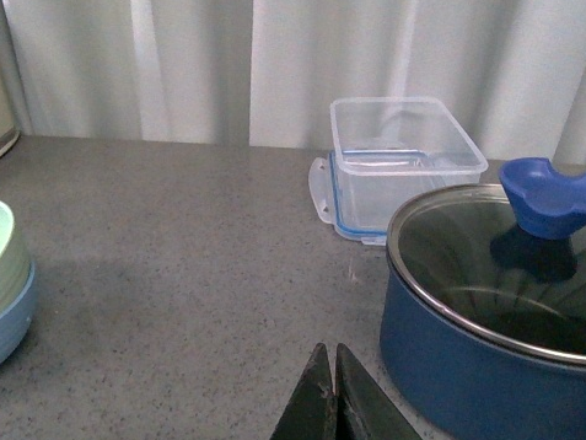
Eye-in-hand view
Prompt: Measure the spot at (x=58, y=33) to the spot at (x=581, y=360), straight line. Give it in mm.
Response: 633

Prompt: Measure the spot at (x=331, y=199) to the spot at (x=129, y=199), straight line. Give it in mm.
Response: 214

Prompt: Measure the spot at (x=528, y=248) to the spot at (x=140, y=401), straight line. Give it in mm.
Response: 240

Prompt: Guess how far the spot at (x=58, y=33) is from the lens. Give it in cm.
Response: 59.6

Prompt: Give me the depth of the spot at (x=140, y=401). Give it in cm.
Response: 28.7

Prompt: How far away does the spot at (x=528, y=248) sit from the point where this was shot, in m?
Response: 0.267

